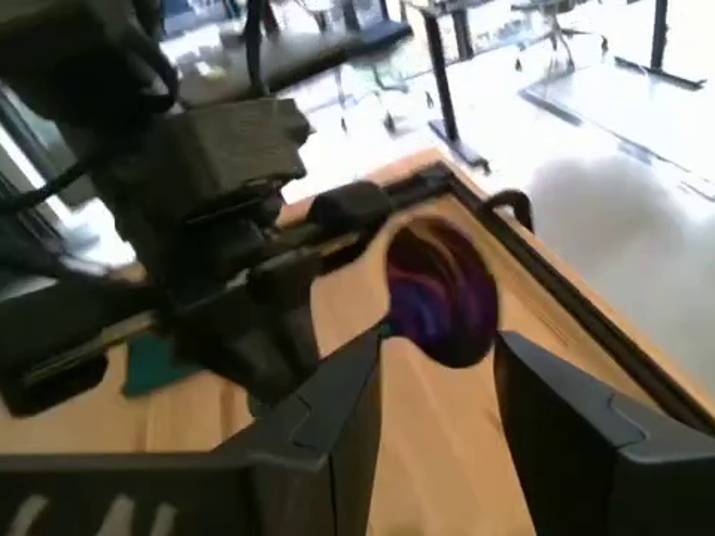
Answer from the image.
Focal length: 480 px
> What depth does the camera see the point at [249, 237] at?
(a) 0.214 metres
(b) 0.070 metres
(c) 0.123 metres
a
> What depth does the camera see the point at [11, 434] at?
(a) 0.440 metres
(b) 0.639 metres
b
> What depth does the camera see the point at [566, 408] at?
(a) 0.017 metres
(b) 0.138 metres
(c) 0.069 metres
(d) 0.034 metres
c
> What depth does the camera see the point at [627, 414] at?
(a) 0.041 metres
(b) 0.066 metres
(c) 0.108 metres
b
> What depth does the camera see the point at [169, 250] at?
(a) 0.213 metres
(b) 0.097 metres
a
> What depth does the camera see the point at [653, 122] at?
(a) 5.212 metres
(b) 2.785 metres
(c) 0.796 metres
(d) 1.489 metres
b
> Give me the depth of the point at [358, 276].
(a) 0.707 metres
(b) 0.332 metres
a
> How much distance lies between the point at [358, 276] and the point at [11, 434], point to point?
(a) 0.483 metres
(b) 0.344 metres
a
